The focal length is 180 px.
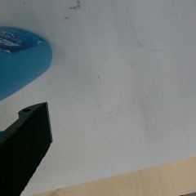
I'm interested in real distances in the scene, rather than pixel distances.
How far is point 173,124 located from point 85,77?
0.156 metres

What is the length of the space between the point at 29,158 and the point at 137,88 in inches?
7.71

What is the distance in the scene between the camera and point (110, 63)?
0.241m

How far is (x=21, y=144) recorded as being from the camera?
7.7cm

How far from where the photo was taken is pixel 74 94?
0.864 ft

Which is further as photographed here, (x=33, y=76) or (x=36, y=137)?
(x=33, y=76)

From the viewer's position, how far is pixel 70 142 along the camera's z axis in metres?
0.299

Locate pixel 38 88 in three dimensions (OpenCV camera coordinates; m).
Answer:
(-0.084, -0.014, 0.264)

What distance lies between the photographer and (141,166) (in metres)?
0.311

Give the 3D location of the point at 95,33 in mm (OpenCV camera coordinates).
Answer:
(-2, -83, 227)

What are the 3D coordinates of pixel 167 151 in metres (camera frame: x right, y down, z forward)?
(0.120, 0.092, 0.294)

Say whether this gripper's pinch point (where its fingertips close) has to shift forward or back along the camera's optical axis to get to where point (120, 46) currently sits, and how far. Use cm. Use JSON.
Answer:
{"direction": "forward", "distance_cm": 12.1}

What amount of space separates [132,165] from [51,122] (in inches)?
6.25

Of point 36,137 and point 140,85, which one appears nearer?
point 36,137

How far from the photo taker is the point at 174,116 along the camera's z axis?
26.7cm

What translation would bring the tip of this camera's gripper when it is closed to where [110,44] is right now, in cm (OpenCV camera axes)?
(-0.2, -7.6, 12.1)

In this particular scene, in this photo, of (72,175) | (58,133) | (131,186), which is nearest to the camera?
(58,133)

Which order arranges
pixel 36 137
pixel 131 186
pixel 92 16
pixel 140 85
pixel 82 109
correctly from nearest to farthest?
pixel 36 137
pixel 92 16
pixel 140 85
pixel 82 109
pixel 131 186

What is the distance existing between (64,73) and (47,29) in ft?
0.192

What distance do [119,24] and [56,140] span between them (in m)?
0.204

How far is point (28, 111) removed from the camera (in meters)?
0.089

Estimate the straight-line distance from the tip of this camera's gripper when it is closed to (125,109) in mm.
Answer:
159

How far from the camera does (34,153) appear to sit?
3.46 inches

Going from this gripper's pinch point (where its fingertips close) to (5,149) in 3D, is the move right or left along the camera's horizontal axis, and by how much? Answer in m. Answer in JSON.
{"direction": "left", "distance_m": 0.052}

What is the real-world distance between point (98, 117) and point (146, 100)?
0.255 feet

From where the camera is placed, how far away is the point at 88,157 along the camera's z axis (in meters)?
0.309
